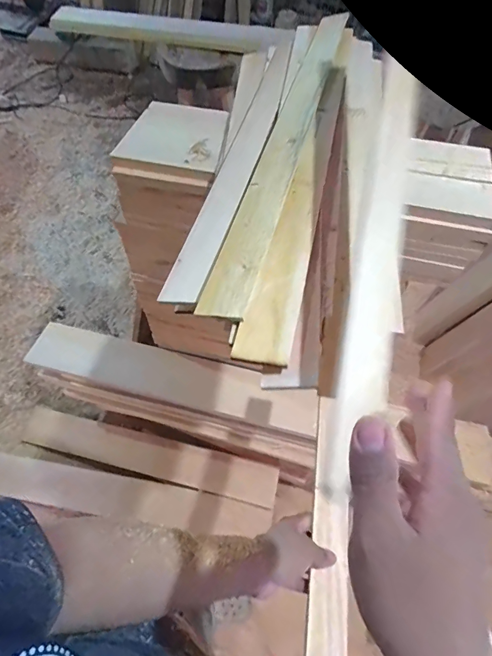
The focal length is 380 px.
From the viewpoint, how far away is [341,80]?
2.198 ft

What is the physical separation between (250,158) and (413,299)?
1.377 meters

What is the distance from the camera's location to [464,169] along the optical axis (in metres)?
0.644

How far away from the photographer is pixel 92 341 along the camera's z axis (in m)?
1.167

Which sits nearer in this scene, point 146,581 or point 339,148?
point 146,581

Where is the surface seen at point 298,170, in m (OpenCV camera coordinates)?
(0.069, -0.209, 0.506)

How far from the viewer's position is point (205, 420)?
3.799 feet

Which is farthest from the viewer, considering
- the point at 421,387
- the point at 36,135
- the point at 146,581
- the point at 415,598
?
the point at 36,135

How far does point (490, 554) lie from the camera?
3.685ft

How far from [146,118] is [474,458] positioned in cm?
117.1

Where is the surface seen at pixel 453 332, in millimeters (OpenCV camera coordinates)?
(763, 15, 1401)

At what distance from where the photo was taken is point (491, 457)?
105.6 centimetres

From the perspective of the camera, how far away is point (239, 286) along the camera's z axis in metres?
0.392

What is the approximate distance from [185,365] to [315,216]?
0.806m

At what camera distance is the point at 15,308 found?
168.2 cm

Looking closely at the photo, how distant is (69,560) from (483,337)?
4.428 ft

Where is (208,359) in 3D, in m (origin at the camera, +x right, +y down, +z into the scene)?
(-0.112, 0.096, 1.153)

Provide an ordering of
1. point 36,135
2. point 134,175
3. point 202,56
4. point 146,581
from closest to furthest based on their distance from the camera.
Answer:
1. point 146,581
2. point 134,175
3. point 202,56
4. point 36,135

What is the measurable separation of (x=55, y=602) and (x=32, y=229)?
78.68 inches

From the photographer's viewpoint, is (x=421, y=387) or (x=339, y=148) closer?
(x=339, y=148)

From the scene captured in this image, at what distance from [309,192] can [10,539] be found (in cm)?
45.9

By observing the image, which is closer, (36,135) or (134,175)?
(134,175)

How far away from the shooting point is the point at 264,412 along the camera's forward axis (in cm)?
106.2
